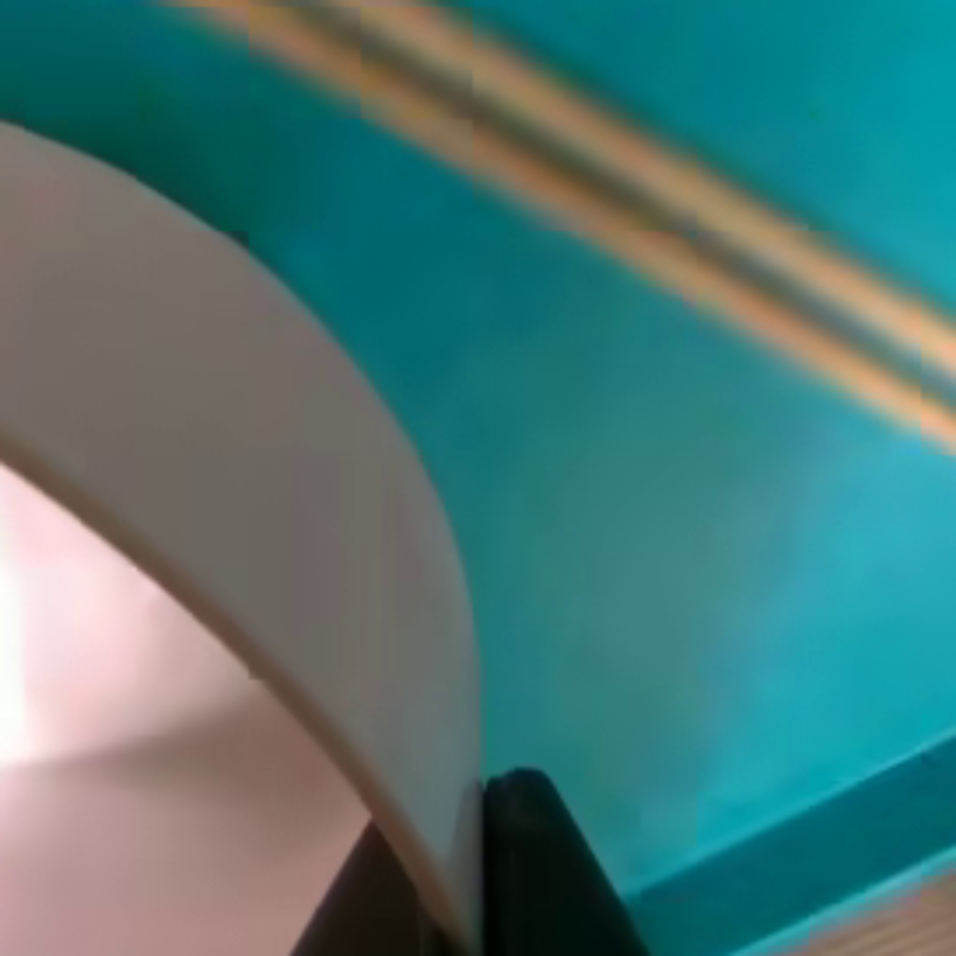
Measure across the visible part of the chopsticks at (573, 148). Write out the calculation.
Real size ≈ 1.8 cm
Opposite edges: (535, 213), (598, 107)
Size in pixels = √((598 − 535)² + (213 − 107)²) = 123 px
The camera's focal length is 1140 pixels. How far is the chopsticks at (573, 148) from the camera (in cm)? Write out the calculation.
Depth = focal length × real size / size in pixels = 1140 × 1.8 / 123 = 16.7 cm
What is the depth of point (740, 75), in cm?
16.5
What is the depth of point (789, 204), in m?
0.173
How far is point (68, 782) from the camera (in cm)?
14.2
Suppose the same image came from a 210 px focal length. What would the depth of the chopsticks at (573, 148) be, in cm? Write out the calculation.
Depth = focal length × real size / size in pixels = 210 × 1.8 / 123 = 3.1 cm
